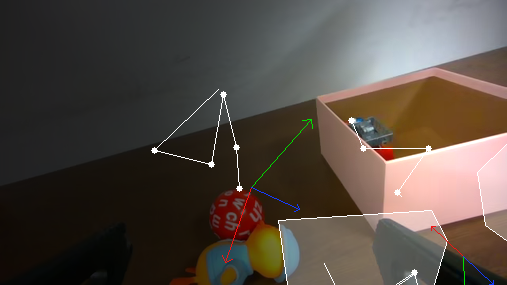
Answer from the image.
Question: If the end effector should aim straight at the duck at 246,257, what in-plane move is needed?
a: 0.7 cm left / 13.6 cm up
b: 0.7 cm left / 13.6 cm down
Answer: b

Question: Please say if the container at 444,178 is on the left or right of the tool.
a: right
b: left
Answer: a

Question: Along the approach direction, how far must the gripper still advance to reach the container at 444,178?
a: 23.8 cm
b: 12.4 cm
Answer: b

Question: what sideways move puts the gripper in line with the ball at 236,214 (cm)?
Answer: 2.0 cm left.

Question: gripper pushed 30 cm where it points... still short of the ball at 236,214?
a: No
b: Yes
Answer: a

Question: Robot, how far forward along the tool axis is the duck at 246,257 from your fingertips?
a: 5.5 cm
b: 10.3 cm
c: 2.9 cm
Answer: b

